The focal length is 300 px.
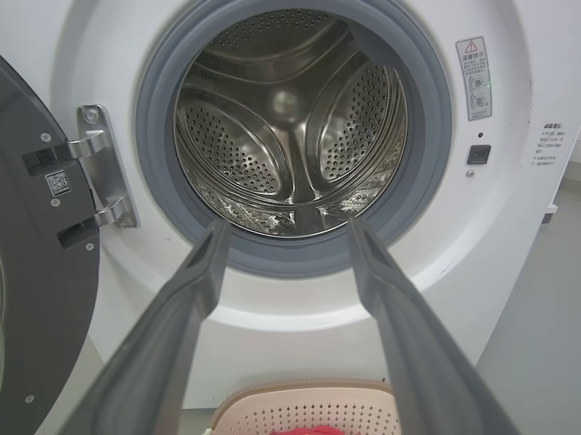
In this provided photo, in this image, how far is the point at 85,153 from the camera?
0.287 m

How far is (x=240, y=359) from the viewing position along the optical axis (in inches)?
18.69

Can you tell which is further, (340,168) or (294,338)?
(340,168)

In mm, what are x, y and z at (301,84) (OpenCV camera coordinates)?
(25, -303, 666)

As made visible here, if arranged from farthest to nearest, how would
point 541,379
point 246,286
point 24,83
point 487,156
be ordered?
point 541,379 → point 246,286 → point 487,156 → point 24,83

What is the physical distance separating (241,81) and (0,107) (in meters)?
0.509

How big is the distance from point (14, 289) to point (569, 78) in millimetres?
557

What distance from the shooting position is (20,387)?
0.896 ft

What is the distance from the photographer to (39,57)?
0.257 meters

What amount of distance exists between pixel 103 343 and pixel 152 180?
0.285 m

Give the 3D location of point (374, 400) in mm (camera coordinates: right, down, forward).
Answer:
(129, 282, 456)

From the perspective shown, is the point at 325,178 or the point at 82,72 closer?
the point at 82,72

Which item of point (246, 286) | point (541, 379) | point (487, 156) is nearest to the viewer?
point (487, 156)

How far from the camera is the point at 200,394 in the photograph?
0.520 m

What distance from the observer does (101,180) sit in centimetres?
33.4

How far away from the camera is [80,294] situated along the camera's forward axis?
1.012ft

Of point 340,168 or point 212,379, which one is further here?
point 340,168

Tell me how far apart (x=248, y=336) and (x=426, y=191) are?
324 mm

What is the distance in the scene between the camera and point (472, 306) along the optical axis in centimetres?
43.3

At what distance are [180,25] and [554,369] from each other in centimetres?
89.8

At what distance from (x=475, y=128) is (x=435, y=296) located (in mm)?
233

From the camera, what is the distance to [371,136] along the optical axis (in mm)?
737

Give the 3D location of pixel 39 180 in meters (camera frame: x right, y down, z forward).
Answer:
(-0.219, -0.032, 0.254)
